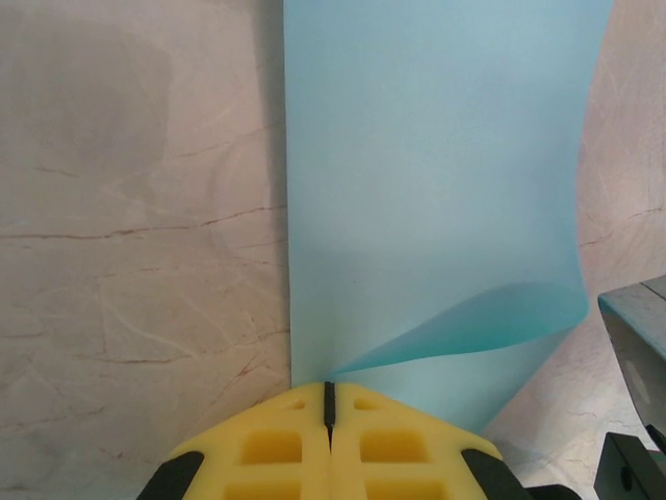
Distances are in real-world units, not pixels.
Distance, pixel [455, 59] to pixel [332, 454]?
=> Approximately 0.081 metres.
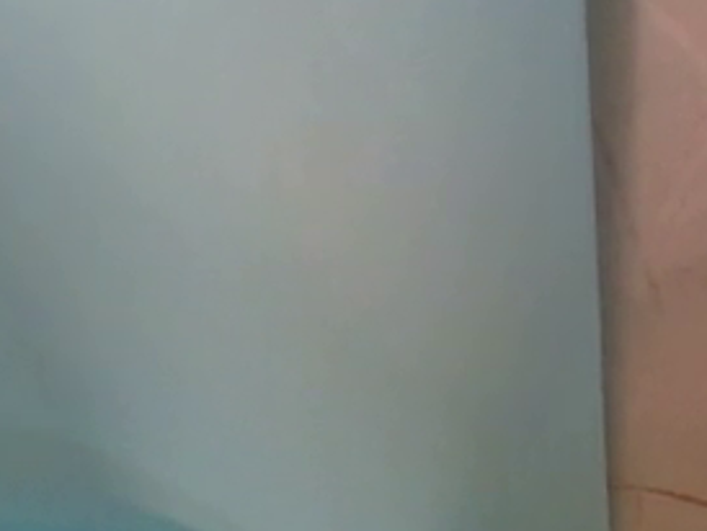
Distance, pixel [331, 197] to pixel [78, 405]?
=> Approximately 0.047 metres.
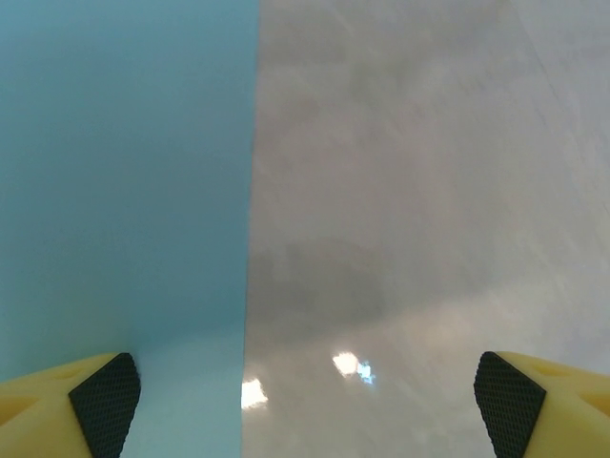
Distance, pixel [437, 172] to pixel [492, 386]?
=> Approximately 0.058 metres.
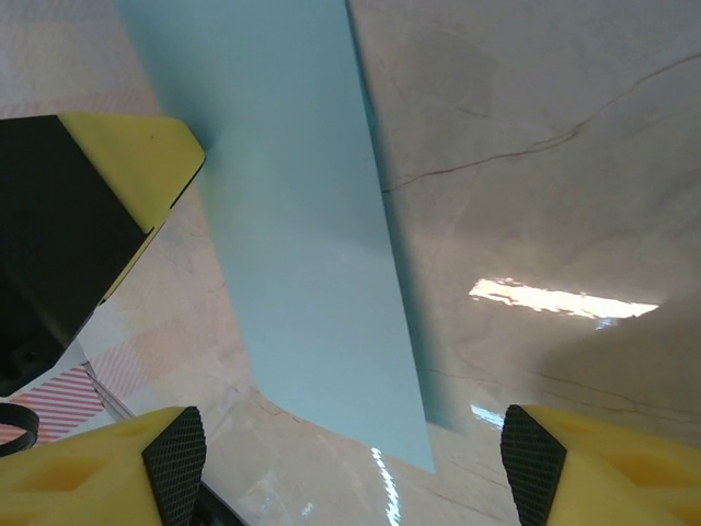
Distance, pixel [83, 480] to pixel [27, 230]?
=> Approximately 0.063 metres.
